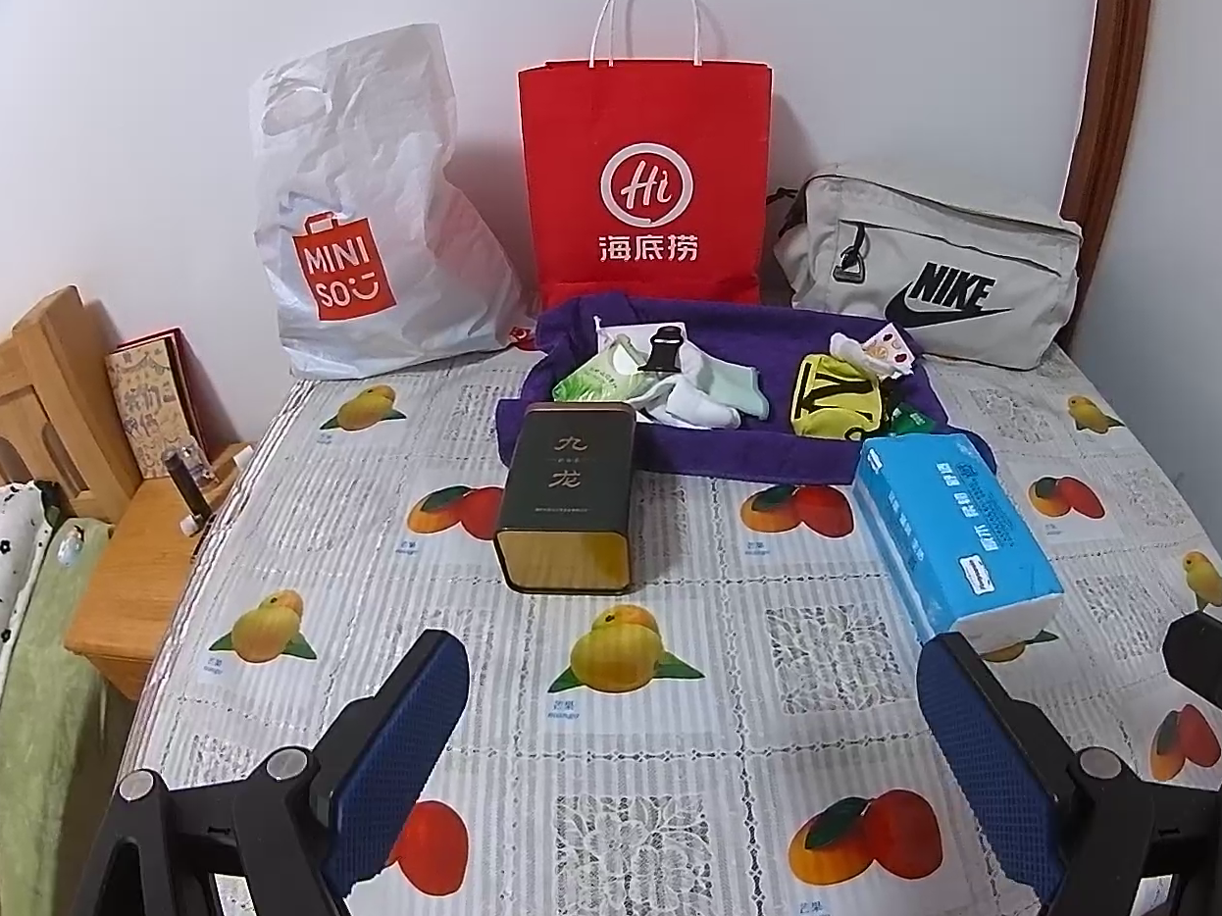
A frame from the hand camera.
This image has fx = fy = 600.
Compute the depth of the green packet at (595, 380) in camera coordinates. 472 millimetres
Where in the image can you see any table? (664, 772)
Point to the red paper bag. (644, 183)
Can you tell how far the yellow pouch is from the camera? 488 millimetres
